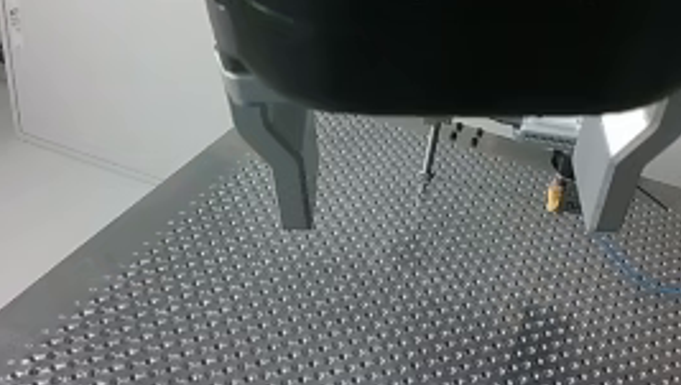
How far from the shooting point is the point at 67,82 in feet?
6.525

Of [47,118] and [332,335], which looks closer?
[332,335]

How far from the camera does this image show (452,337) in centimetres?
71.4

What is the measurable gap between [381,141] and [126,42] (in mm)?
1050

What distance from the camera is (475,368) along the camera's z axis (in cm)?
68.4

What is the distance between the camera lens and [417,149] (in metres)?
1.001

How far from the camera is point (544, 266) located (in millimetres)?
818

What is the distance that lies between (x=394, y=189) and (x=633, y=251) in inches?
11.12

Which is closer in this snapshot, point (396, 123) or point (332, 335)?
point (332, 335)

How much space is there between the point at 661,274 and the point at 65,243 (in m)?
1.405

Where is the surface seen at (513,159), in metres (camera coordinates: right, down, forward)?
(0.228, -0.044, 1.005)

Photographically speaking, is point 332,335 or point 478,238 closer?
point 332,335

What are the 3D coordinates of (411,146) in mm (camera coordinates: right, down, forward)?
(93, -60, 1004)

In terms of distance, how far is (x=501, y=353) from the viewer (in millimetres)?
703

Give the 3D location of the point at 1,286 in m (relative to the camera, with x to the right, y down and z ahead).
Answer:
(-0.715, 0.199, 1.705)

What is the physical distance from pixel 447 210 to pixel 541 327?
0.653 feet

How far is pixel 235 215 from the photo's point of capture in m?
0.838

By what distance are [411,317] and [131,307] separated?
0.833 ft

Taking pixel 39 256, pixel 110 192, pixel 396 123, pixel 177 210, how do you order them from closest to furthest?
pixel 177 210, pixel 396 123, pixel 39 256, pixel 110 192

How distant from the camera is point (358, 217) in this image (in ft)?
2.808

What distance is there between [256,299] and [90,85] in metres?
1.390

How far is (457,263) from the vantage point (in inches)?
31.80

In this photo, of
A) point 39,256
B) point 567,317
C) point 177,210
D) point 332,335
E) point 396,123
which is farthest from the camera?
point 39,256
